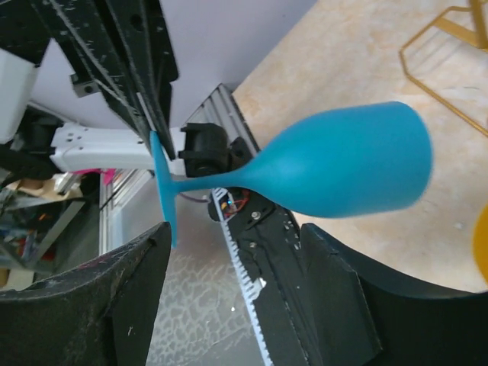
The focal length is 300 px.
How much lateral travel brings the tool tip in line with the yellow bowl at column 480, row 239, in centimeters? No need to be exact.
Compared with the fingertips, the yellow bowl at column 480, row 239 sits off to the side by 14 cm to the right.
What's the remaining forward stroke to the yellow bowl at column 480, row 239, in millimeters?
The remaining forward travel before the fingers are even with the yellow bowl at column 480, row 239 is 6 mm.
